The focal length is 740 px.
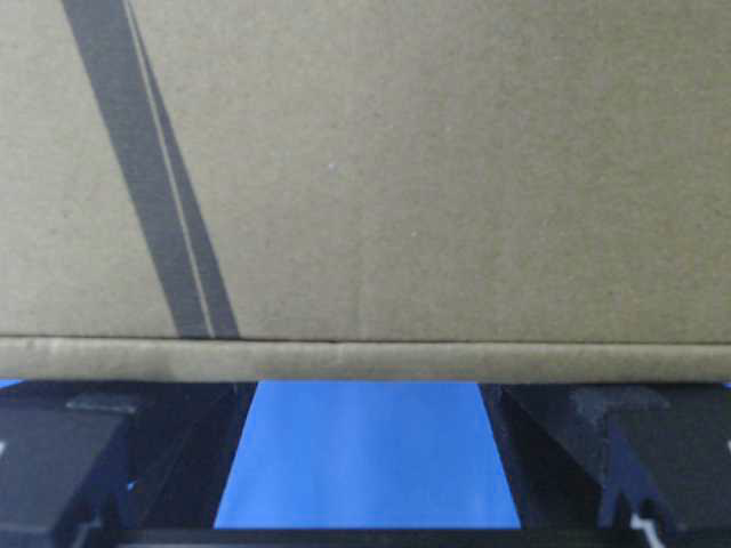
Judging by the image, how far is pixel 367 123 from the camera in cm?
8.4

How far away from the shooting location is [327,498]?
418mm

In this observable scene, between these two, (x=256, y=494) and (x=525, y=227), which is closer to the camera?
(x=525, y=227)

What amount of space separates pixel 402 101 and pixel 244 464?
0.360m

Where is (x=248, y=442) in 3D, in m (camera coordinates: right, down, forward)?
(-0.063, 0.088, 0.415)

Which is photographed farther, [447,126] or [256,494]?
[256,494]

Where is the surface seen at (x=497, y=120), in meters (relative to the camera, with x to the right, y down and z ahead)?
(0.015, -0.019, 0.084)

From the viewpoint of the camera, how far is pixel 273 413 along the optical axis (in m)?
0.414

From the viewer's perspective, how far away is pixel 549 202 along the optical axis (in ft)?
0.292

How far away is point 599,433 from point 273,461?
0.342 metres

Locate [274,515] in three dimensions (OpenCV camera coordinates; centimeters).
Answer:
(-4.8, 12.9, 41.4)

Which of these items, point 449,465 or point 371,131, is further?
point 449,465

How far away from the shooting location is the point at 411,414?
0.416 m

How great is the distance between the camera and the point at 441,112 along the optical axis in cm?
8.4

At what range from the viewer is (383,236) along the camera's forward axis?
0.090 m

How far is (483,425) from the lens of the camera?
1.359ft

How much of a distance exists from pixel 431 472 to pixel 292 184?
0.350 meters

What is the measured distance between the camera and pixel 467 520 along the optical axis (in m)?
0.403

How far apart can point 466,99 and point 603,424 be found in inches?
1.72

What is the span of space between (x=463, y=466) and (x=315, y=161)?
0.353m
